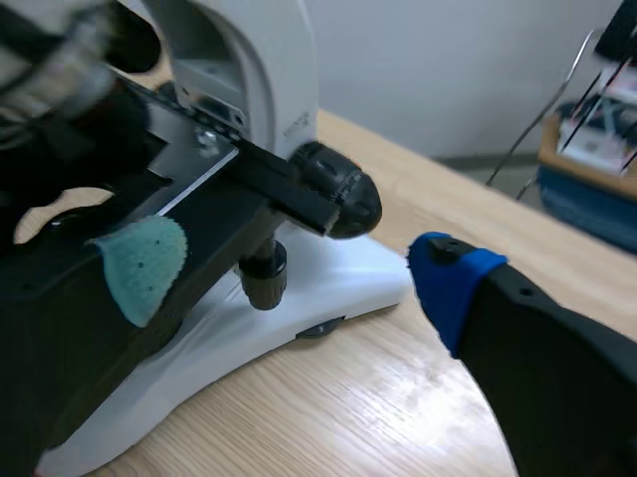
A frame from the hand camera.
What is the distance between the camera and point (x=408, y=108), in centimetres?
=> Somewhere near 131.7 centimetres.
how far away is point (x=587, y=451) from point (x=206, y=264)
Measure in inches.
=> Approximately 5.0 inches.
